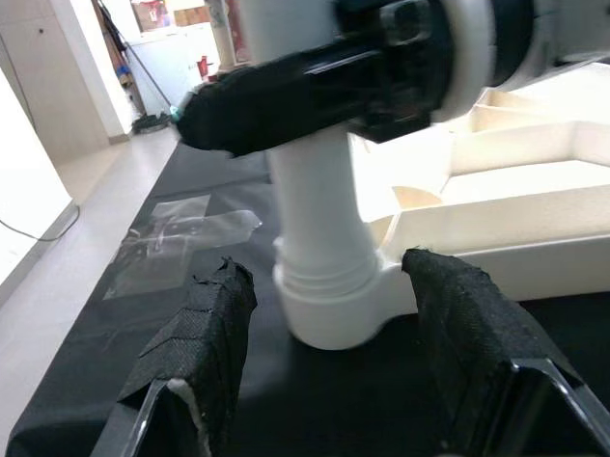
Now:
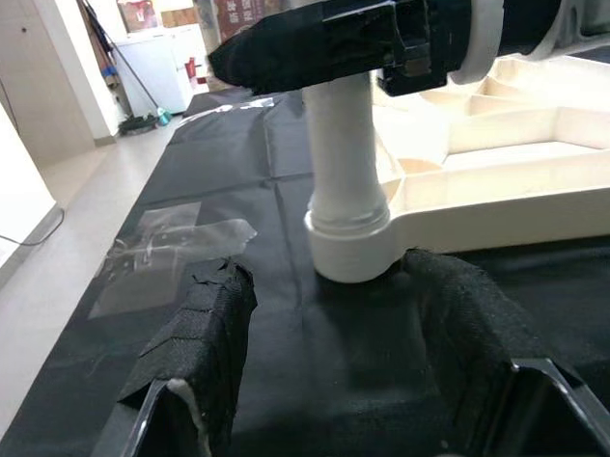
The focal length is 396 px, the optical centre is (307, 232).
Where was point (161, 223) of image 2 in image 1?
[172, 214]
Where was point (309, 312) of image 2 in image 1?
hidden
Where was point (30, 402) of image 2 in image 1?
[52, 372]
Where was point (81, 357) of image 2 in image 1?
[97, 334]
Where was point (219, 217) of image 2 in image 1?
[227, 208]
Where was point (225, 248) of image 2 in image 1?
[232, 236]
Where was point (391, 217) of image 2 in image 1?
moved
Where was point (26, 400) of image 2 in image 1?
[49, 371]
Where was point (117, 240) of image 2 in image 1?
[131, 230]
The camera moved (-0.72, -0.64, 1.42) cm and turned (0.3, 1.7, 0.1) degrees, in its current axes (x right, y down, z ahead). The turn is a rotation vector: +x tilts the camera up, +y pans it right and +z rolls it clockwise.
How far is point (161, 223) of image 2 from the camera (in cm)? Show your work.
Same point in image 1: (172, 214)
Lens distortion: small
Corrected for the turn = (172, 214) rotated by (-0.3, -1.7, -0.1) degrees = (159, 216)
Shift in y = 216 - 223 = -7 px, too small to triangulate
Depth ≈ 34.6 cm
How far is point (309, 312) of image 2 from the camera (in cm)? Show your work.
Same point in image 1: hidden, so can't triangulate
Depth ≈ 22.3 cm
